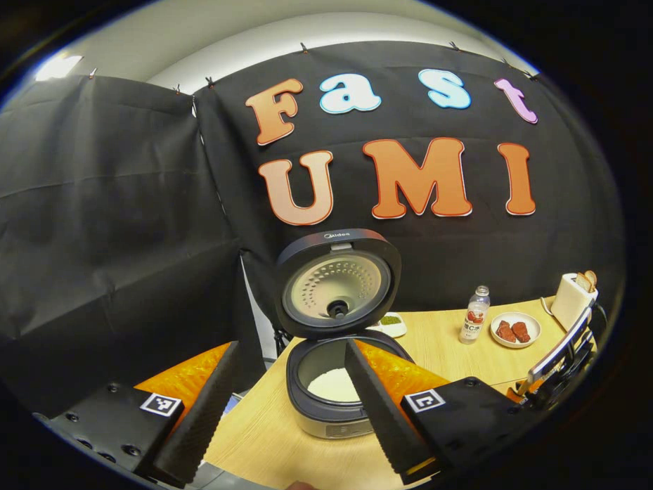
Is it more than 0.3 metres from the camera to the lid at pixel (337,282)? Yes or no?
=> yes
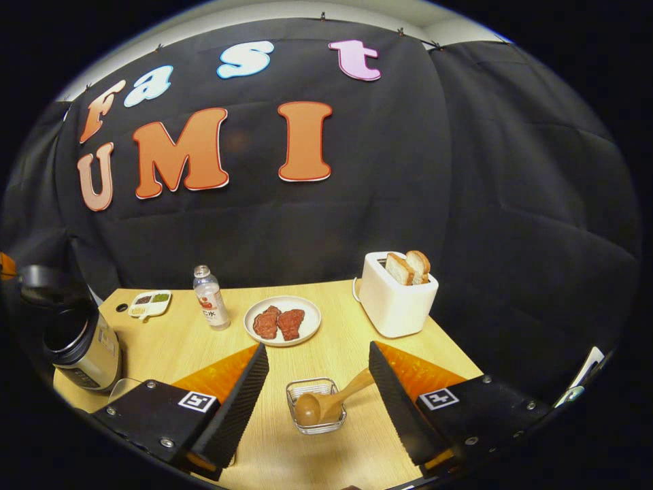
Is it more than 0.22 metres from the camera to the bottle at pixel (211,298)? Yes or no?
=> yes
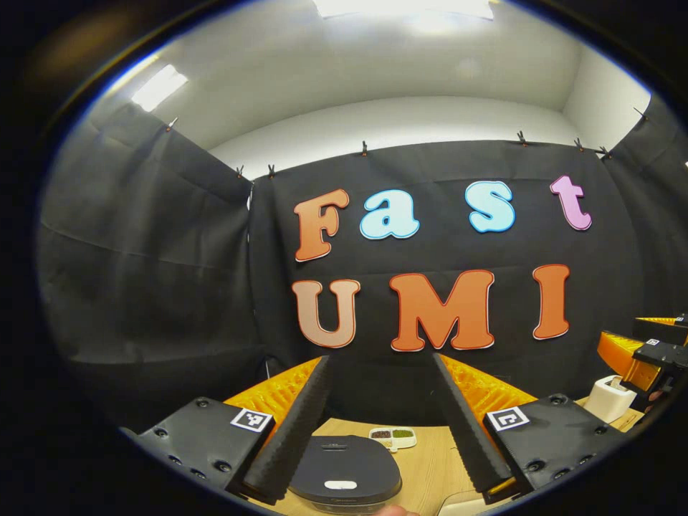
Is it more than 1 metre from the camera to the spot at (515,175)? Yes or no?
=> no
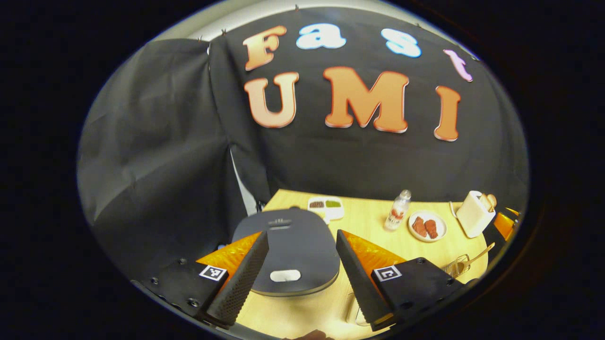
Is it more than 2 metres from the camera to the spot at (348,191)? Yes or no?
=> no
